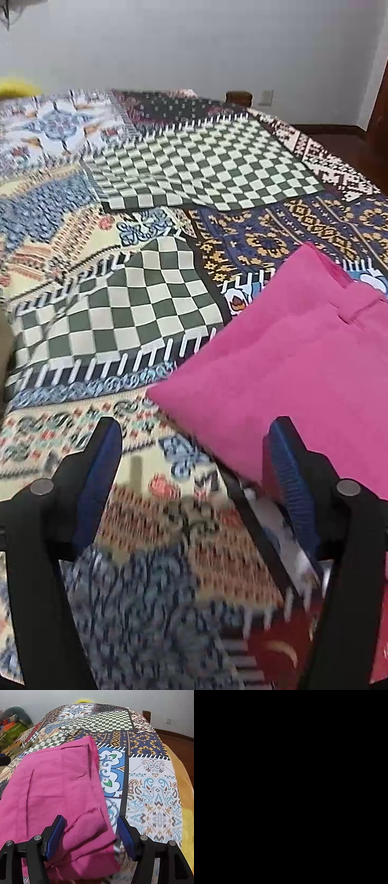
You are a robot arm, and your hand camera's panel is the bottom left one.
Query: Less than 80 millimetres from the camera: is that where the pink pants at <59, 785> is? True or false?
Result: false
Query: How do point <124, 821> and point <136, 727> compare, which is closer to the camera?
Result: point <124, 821>
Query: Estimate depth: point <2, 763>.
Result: 133 millimetres
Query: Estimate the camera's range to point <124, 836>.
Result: 84 millimetres
